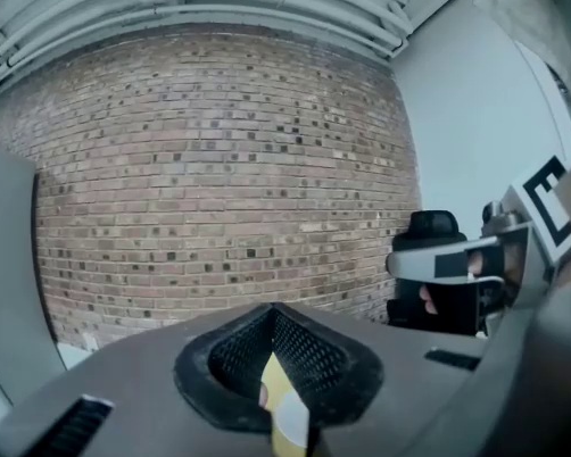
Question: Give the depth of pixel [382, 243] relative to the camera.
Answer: Close to 1046 mm.

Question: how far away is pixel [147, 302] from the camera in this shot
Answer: 651 mm or so.

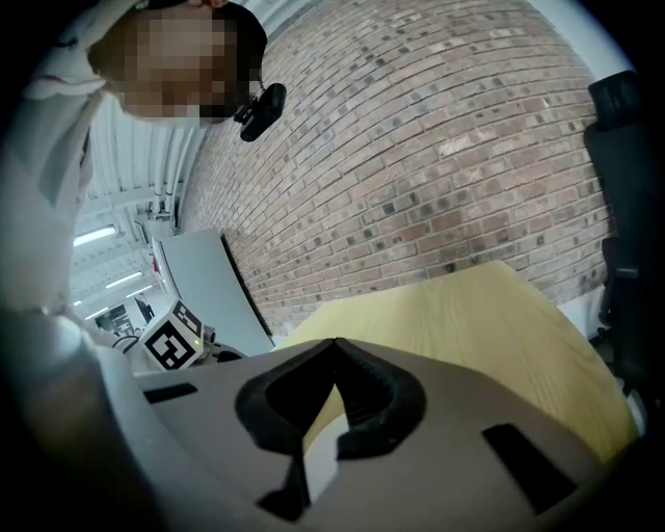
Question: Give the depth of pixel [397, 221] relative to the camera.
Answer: Close to 569 mm.

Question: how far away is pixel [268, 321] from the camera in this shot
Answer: 1318 mm or so.

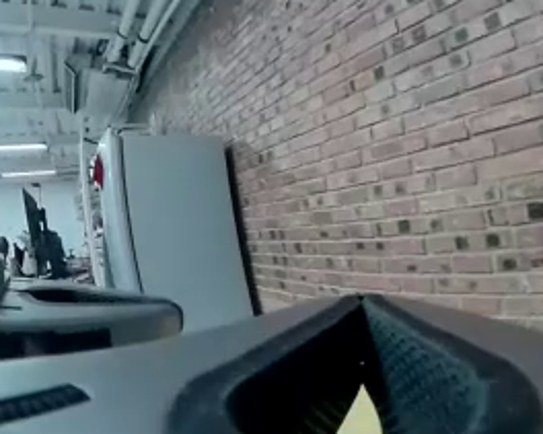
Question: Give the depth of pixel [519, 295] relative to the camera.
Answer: Close to 606 mm.

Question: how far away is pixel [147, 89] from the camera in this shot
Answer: 3185 mm or so.

